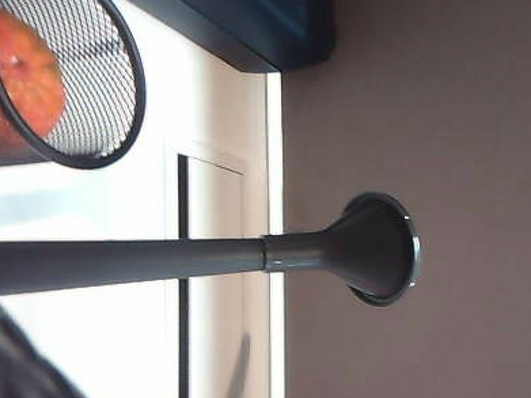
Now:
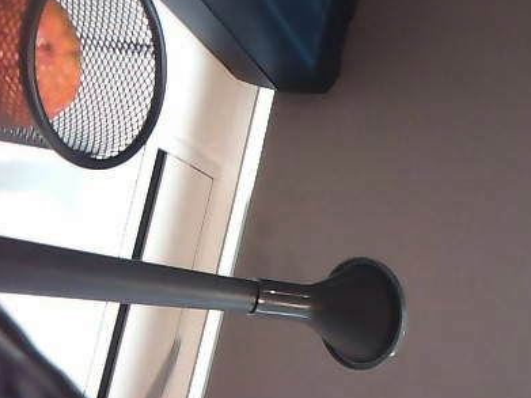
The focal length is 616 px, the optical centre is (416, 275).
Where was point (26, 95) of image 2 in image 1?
[3, 110]
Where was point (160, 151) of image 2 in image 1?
[181, 156]
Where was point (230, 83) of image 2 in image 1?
[235, 78]
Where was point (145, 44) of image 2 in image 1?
[115, 41]
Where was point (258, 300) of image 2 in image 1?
[266, 256]
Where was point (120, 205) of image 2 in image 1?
[154, 215]
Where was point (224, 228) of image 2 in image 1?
[266, 221]
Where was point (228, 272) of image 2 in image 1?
hidden
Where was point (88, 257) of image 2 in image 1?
[89, 244]
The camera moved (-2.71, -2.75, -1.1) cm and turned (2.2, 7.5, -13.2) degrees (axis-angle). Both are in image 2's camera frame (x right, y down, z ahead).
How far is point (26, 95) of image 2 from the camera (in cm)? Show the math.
In image 1: (3, 110)
Lens distortion: small
Corrected for the turn = (3, 110) rotated by (-2.2, -7.5, 13.2) degrees = (-66, 13)
Shift in x = -66 - 26 = -92 px
Pixels from centre = -66 - 416 = -482 px
Depth = (focal length × move right - pixels from centre × move ahead) / shift = (616 × (-2.71) - (-482) × (-1.1)) / (-92) = (-1669.36 - 530.2) / (-92) = -2199.56 / (-92) = 23.9 cm
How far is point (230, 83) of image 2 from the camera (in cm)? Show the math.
In image 1: (235, 78)
Lens distortion: small
Corrected for the turn = (235, 78) rotated by (-2.2, -7.5, 13.2) degrees = (197, 49)
Shift in y = 49 - 83 = -34 px
Pixels from centre = 49 - 275 = -226 px
Depth = (focal length × move down - pixels from centre × move ahead) / shift = (616 × (-2.75) - (-226) × (-1.1)) / (-34) = (-1694 - 248.6) / (-34) = -1942.6 / (-34) = 57.1 cm
